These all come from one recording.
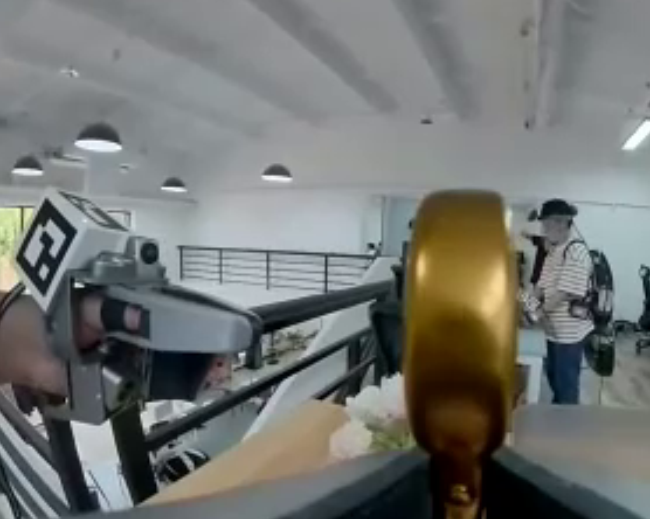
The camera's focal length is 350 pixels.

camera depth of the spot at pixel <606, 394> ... 2.3 m
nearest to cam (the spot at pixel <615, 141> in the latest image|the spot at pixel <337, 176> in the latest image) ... The spot at pixel <615, 141> in the latest image
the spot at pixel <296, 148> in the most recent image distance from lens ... 6.6 m
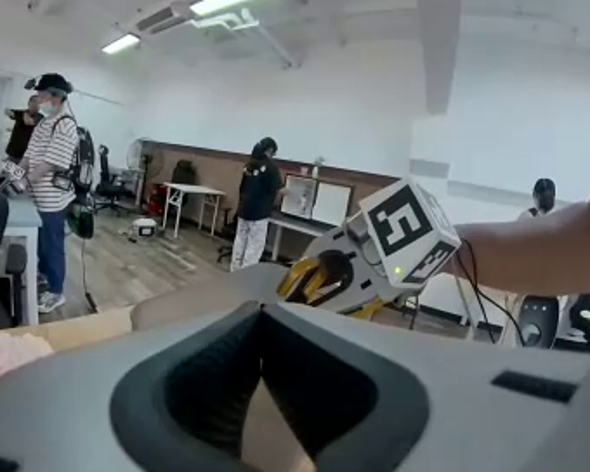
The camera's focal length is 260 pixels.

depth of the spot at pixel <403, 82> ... 2.6 m
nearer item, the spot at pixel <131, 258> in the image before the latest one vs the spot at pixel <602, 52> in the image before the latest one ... The spot at pixel <131, 258> in the image before the latest one
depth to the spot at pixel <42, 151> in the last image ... 1.1 m
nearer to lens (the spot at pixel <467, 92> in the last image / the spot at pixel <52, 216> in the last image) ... The spot at pixel <52, 216> in the last image
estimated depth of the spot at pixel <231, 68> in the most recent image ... 3.6 m
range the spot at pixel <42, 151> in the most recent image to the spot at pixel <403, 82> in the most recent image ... 3.5 m
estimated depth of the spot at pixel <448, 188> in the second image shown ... 2.6 m
